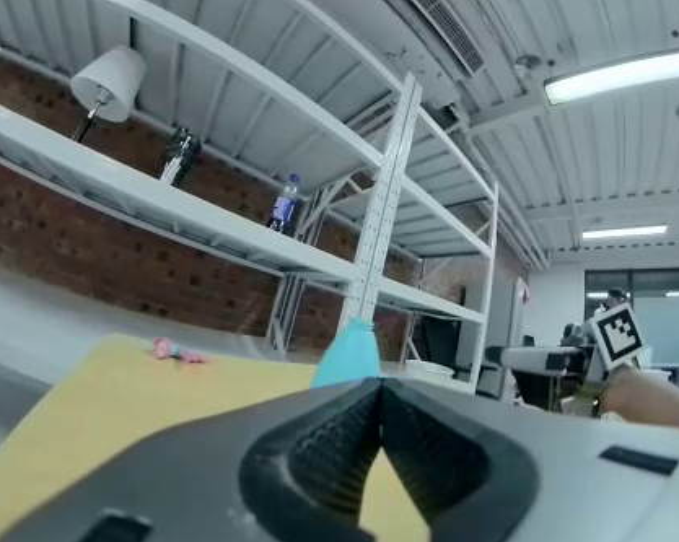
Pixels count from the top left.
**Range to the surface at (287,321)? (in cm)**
~125.1 centimeters.

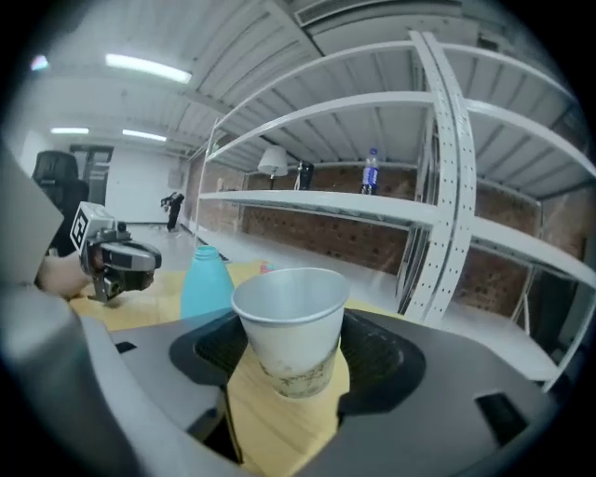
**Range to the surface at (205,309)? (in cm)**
~12.6 centimeters.

